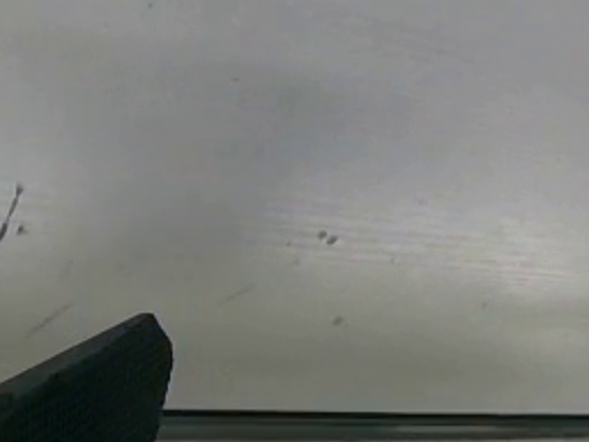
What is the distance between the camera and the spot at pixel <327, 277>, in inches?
15.2in.

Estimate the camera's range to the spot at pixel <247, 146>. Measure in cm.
35.5cm.

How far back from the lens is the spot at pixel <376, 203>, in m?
0.380m.

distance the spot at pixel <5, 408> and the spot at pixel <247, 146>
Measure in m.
0.252m.

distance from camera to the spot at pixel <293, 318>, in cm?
39.0cm.

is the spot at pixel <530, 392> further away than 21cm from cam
Yes.

